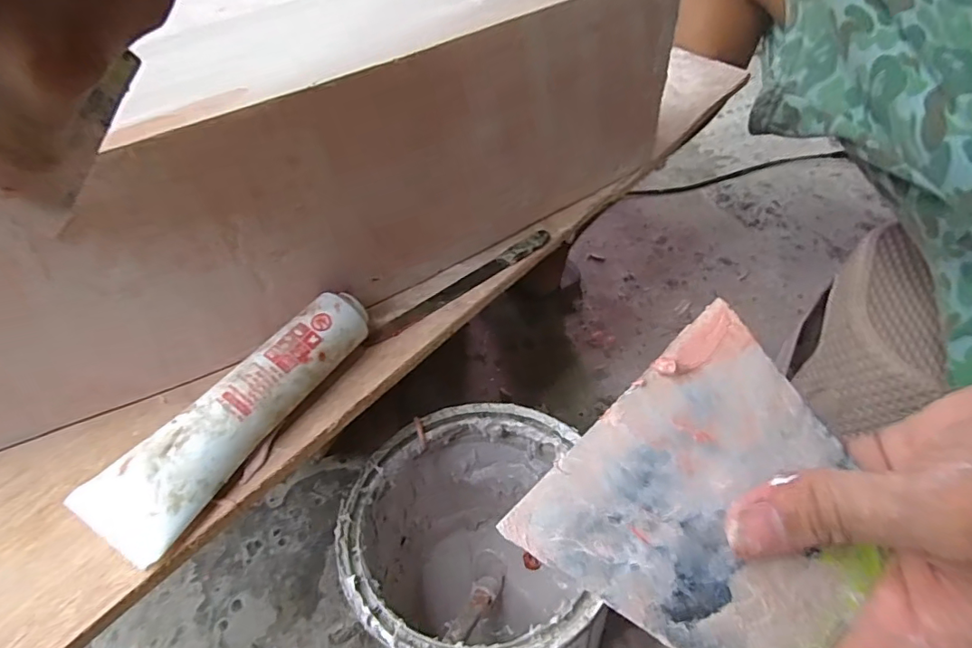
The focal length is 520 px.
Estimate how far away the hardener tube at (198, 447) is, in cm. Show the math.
Edge pixels: (104, 540), (351, 295)
Physical span ≈ 18.2 cm
Span in the image = √((351 − 104)² + (540 − 295)²) = 348 px
Distance = focal length × physical span ÷ span in the image = 520 × 18.2 ÷ 348 = 27.2 cm
